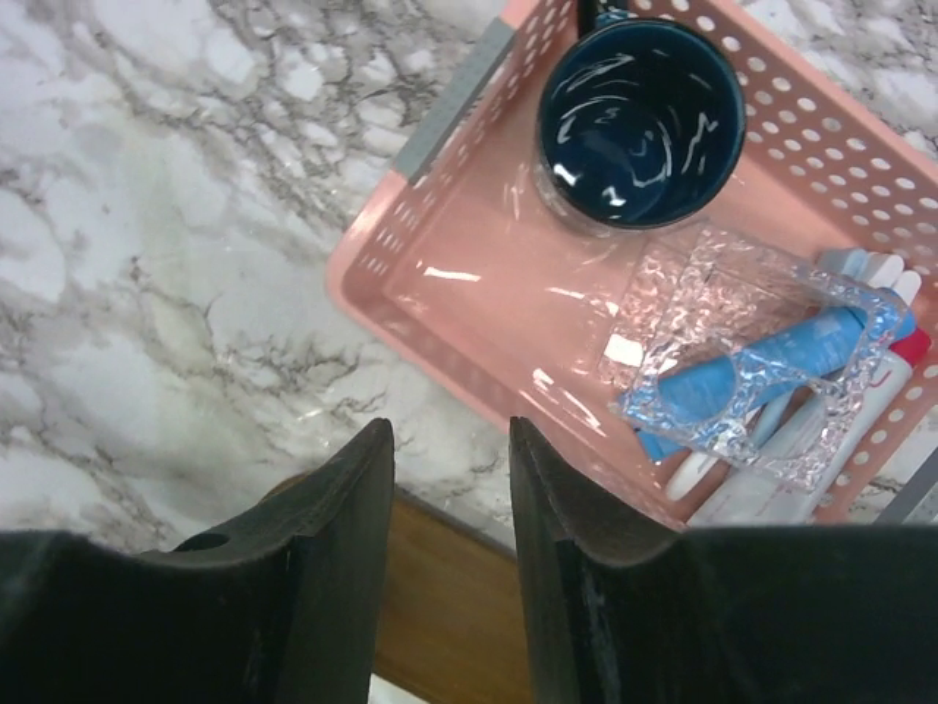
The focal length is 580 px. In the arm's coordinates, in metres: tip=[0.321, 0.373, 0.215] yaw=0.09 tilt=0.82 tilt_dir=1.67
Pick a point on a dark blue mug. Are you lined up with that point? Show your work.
Dark blue mug: pixel (642, 106)
Going straight down, the gripper lands at: (464, 386)
Offset right in the picture ≈ 0.098 m
Offset up in the picture ≈ 0.146 m
Picture right, in the arm's axes = (cos(yaw), sin(yaw)) = (cos(0.09), sin(0.09)) = (0.996, 0.090)
Picture up, in the arm's axes = (-sin(yaw), cos(yaw)) = (-0.090, 0.996)
Move = offset right × picture right + offset up × picture up = 0.098 × (0.996, 0.090) + 0.146 × (-0.090, 0.996) = (0.084, 0.154) m
Goal = tip + move = (0.321, 0.373) + (0.084, 0.154) = (0.405, 0.527) m
Distance to move = √(0.084² + 0.154²) = 0.175 m
Lined up (within 0.02 m)? 0.175 ≥ 0.02, so no
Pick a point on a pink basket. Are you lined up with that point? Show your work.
Pink basket: pixel (825, 176)
Going straight down, the gripper lands at: (464, 386)
Offset right in the picture ≈ 0.189 m
Offset up in the picture ≈ 0.103 m
Picture right, in the arm's axes = (cos(yaw), sin(yaw)) = (cos(0.09), sin(0.09)) = (0.996, 0.090)
Picture up, in the arm's axes = (-sin(yaw), cos(yaw)) = (-0.090, 0.996)
Move = offset right × picture right + offset up × picture up = 0.189 × (0.996, 0.090) + 0.103 × (-0.090, 0.996) = (0.179, 0.120) m
Goal = tip + move = (0.321, 0.373) + (0.179, 0.120) = (0.500, 0.493) m
Distance to move = √(0.179² + 0.120²) = 0.216 m
Lined up (within 0.02 m)? 0.216 ≥ 0.02, so no
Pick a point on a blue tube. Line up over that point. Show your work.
Blue tube: pixel (818, 345)
Going straight down, the gripper lands at: (464, 386)
Offset right in the picture ≈ 0.184 m
Offset up in the picture ≈ 0.015 m
Picture right, in the arm's axes = (cos(yaw), sin(yaw)) = (cos(0.09), sin(0.09)) = (0.996, 0.090)
Picture up, in the arm's axes = (-sin(yaw), cos(yaw)) = (-0.090, 0.996)
Move = offset right × picture right + offset up × picture up = 0.184 × (0.996, 0.090) + 0.015 × (-0.090, 0.996) = (0.182, 0.032) m
Goal = tip + move = (0.321, 0.373) + (0.182, 0.032) = (0.503, 0.405) m
Distance to move = √(0.182² + 0.032²) = 0.185 m
Lined up to begin with (within 0.02 m)? 0.185 ≥ 0.02, so no
